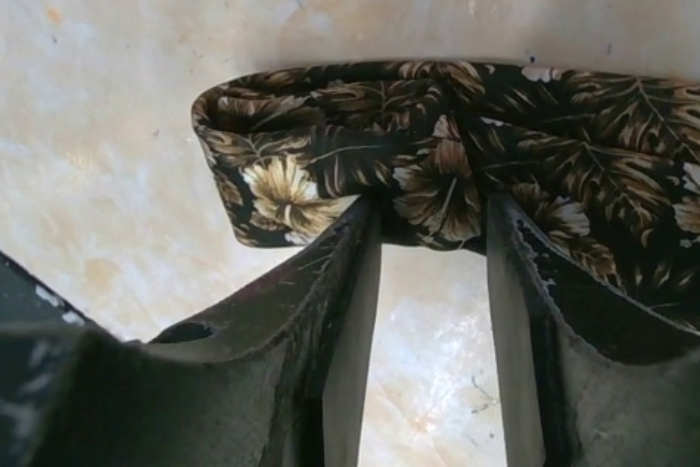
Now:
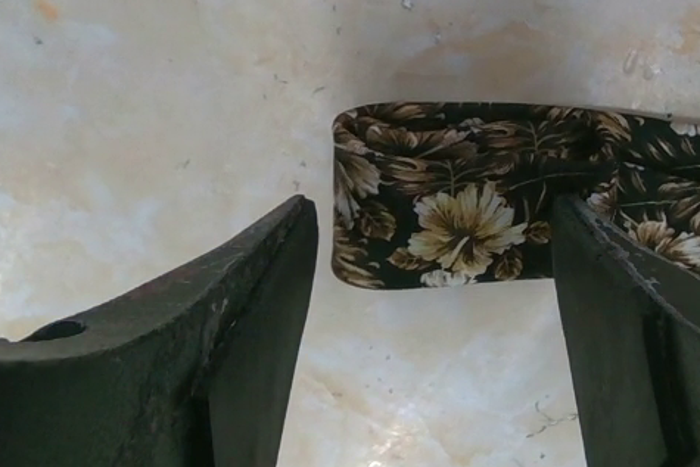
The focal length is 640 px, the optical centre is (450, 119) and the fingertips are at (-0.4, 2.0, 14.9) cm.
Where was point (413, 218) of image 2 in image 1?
[247, 187]
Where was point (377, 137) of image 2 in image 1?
[225, 108]
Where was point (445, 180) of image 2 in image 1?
[252, 153]
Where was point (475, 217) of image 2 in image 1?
[285, 189]
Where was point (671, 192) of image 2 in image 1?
[531, 150]
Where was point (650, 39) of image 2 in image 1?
out of view
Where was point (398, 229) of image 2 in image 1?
[242, 195]
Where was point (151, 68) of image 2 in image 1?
[118, 53]
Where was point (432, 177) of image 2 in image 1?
[240, 150]
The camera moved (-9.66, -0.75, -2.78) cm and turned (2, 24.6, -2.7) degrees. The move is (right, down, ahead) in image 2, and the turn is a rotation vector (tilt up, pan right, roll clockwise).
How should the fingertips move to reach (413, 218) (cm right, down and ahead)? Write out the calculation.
Match in image 1: (247, 187)
Lens distortion: small
Corrected for the turn = (247, 187) rotated by (-2, -24.6, 2.7) degrees = (-138, 213)
Shift in x = -138 - 413 = -551 px
Pixels from centre = -138 - 450 = -588 px
Depth = (focal length * move right - pixels from centre * move ahead) / shift = (640 * (-9.66) - (-588) * (-2.78)) / (-551) = (-6182.4 - 1634.64) / (-551) = -7817.04 / (-551) = 14.2 cm
Right of the camera = (x - centre x) * depth / focal length = (413 - 450) * 14.2 / 640 = -0.8 cm
Down from the camera = (y - centre y) * depth / focal length = (218 - 119) * 14.2 / 640 = 2.2 cm
Offset = (right, down, depth) - fingertips = (-0.8, 2.2, 14.2) - (-0.4, 2.0, 14.9) = (-0.4, 0.2, -0.7) cm
Is that point where the fingertips would close? yes
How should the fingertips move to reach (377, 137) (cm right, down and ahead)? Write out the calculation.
Match in image 1: (225, 108)
Lens distortion: small
Corrected for the turn = (225, 108) rotated by (-2, -24.6, 2.7) degrees = (-167, 109)
Shift in x = -167 - 377 = -544 px
Pixels from centre = -167 - 450 = -617 px
Depth = (focal length * move right - pixels from centre * move ahead) / shift = (640 * (-9.66) - (-617) * (-2.78)) / (-544) = (-6182.4 - 1715.26) / (-544) = -7897.66 / (-544) = 14.5 cm
Right of the camera = (x - centre x) * depth / focal length = (377 - 450) * 14.5 / 640 = -1.7 cm
Down from the camera = (y - centre y) * depth / focal length = (137 - 119) * 14.5 / 640 = 0.4 cm
Offset = (right, down, depth) - fingertips = (-1.7, 0.4, 14.5) - (-0.4, 2.0, 14.9) = (-1.3, -1.6, -0.4) cm
Is that point where the fingertips would close? maybe
